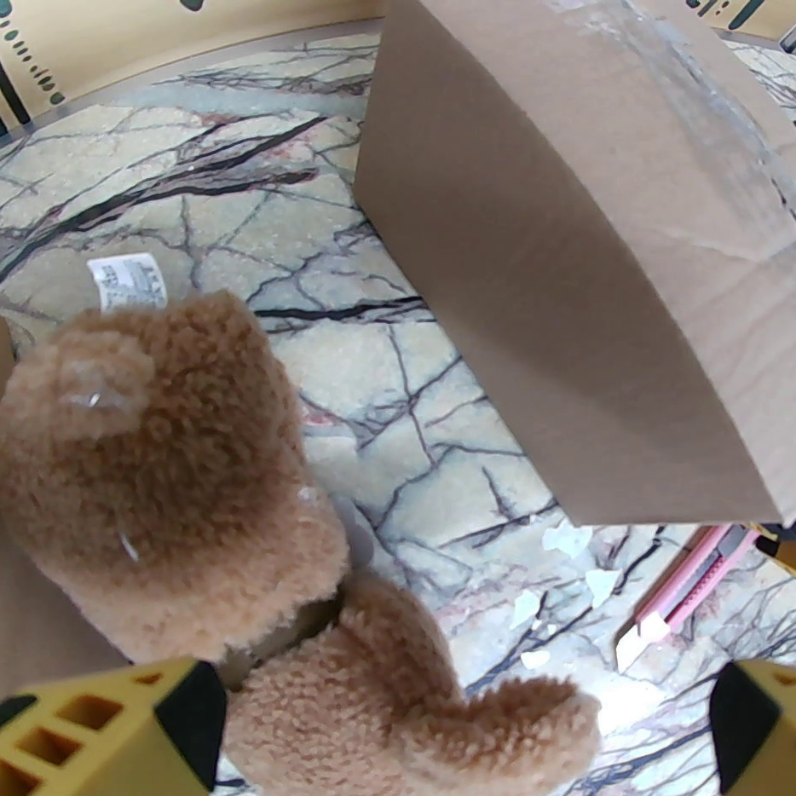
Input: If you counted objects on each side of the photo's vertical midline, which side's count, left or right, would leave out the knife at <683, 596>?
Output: Left.
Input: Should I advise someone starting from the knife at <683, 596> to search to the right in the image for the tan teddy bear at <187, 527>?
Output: No.
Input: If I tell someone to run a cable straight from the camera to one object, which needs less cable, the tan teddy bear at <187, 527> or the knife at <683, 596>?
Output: The tan teddy bear.
